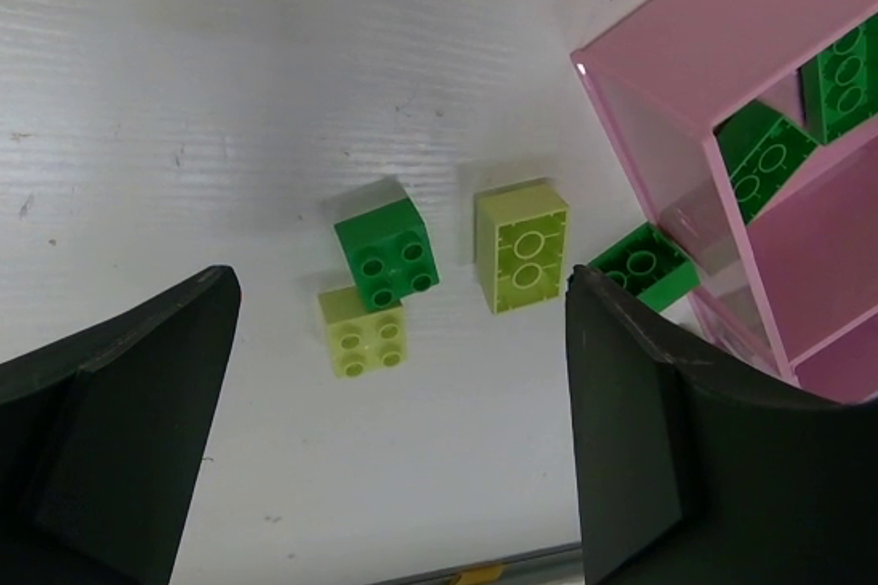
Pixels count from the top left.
<question>In a pixel editor, which arrow, right or left, would you hold to drag a marker placed on the longer yellow-green brick near (x=524, y=220) over to the larger green lego near (x=845, y=79)?</question>
<answer>right</answer>
<question>If the image were flipped left-to-right, on which side of the longer yellow-green brick near (x=524, y=220) would the larger green lego near (x=845, y=79) be, right or left?</question>
<answer>left</answer>
<question>Which side of the frame should the arm head for if it wants to avoid the pink container near (x=809, y=289): left or right?</question>
<answer>left</answer>
